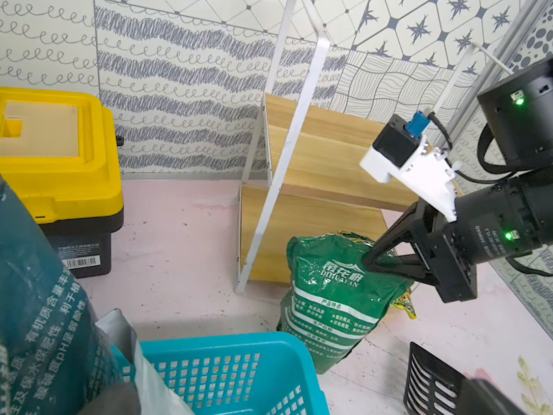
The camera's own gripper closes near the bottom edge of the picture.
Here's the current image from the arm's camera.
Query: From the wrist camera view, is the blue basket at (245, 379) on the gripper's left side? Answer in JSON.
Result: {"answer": true}
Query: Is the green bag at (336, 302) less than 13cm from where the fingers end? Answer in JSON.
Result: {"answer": false}
